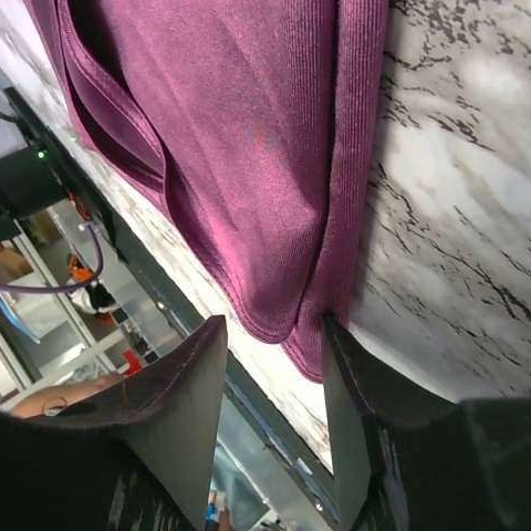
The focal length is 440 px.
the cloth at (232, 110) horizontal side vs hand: left
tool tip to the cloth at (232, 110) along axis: 3.8 centimeters
